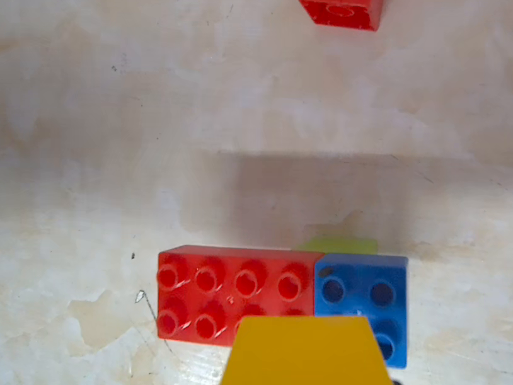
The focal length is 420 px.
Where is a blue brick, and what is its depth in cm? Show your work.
Position in the image: (358, 281)
Opposite edges: (315, 311), (406, 311)
Span in pixels = 406 - 315 = 91 px
True span: about 3.2 cm
Depth = focal length * true span / span in pixels = 420 * 3.2 / 91 = 14.8 cm
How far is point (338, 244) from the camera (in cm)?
20.7
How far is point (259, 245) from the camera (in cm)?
21.8
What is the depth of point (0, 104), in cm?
26.6
